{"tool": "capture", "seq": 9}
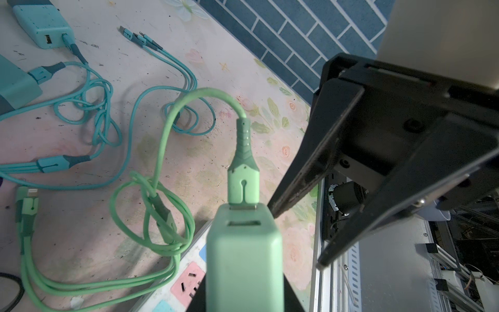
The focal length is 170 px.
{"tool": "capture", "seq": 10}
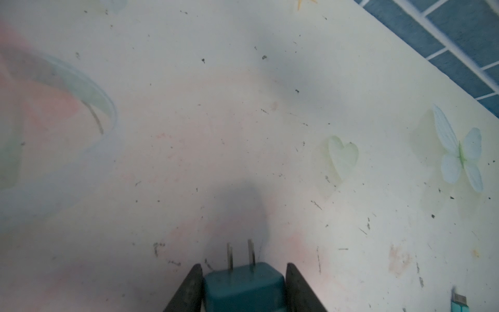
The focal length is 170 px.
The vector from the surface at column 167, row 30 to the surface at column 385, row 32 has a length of 221mm.
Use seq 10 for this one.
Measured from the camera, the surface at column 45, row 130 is 86mm away.
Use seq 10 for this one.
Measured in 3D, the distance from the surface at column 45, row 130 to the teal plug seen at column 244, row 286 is 119mm.
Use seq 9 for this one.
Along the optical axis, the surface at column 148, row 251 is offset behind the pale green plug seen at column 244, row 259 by 153mm.
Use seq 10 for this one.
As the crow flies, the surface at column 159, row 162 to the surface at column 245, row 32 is 108mm.
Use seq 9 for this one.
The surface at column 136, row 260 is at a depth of 200mm.
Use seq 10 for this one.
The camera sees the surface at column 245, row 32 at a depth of 130mm.
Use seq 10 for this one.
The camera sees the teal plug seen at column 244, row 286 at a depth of 80mm.
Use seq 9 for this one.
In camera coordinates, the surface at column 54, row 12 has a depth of 223mm.
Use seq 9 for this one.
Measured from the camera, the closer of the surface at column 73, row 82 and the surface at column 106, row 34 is the surface at column 73, row 82.
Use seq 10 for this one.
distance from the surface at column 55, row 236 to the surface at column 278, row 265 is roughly 121mm
